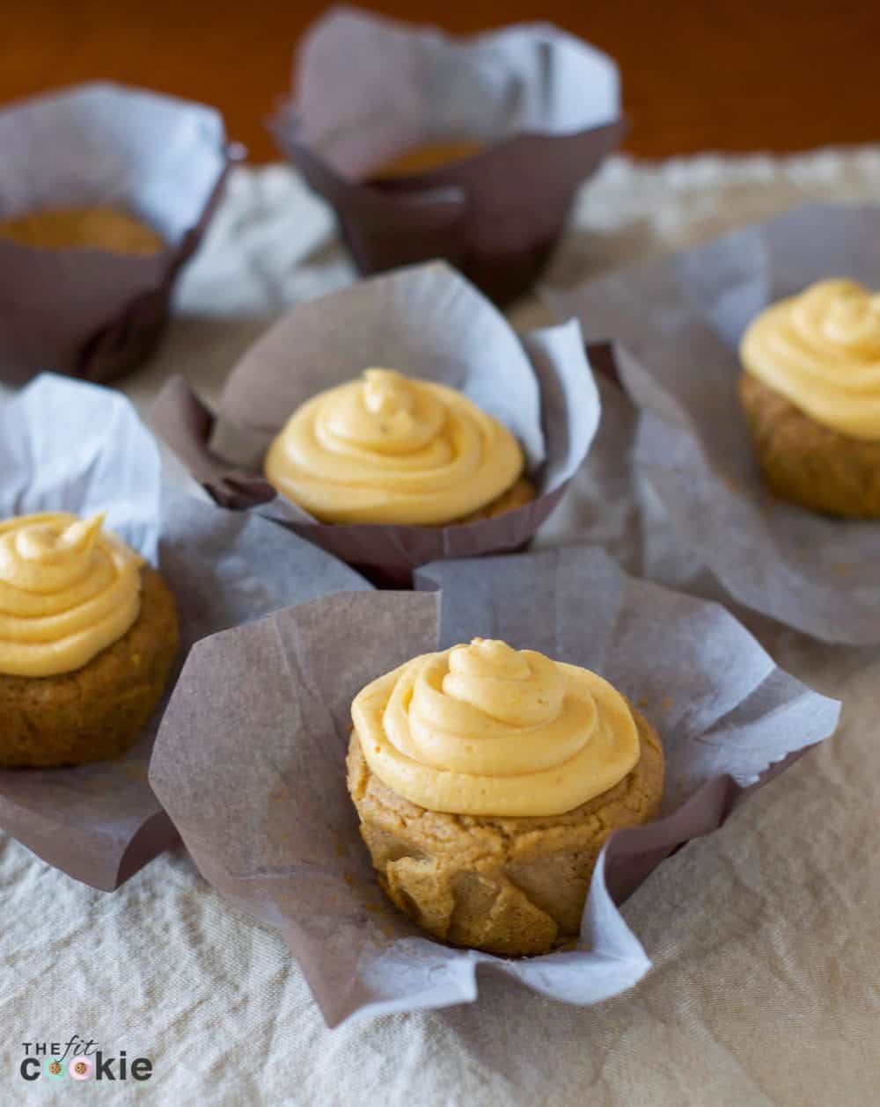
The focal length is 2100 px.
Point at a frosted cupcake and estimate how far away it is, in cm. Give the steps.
Position in the image: (496, 790)
Opposite edges: (461, 944), (528, 650)
Span in the image = √((528 − 461)² + (944 − 650)²) = 302 px
Real span ≈ 6.0 cm
Depth = focal length × real span ÷ span in the image = 2100 × 6.0 ÷ 302 = 41.7 cm
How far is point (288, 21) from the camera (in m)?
0.865
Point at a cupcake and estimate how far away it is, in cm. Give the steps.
Position in the image: (450, 140)
Opposite edges: (274, 116), (599, 163)
Span in the image = √((599 − 274)² + (163 − 116)²) = 328 px
Real span ≈ 10.6 cm
Depth = focal length × real span ÷ span in the image = 2100 × 10.6 ÷ 328 = 67.9 cm
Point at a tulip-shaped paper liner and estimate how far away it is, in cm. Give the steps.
Position in the image: (299, 742)
Opposite edges: (178, 825), (837, 703)
Span in the image = √((837 − 178)² + (825 − 703)²) = 670 px
Real span ≈ 14.2 cm
Depth = focal length × real span ÷ span in the image = 2100 × 14.2 ÷ 670 = 44.5 cm
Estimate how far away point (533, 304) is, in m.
0.663
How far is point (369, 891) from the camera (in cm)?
43.2
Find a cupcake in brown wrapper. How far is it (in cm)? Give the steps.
Position in the image: (417, 455)
Opposite edges: (161, 432), (597, 411)
Span in the image = √((597 − 161)² + (432 − 411)²) = 437 px
Real span ≈ 11.0 cm
Depth = focal length × real span ÷ span in the image = 2100 × 11.0 ÷ 437 = 52.9 cm
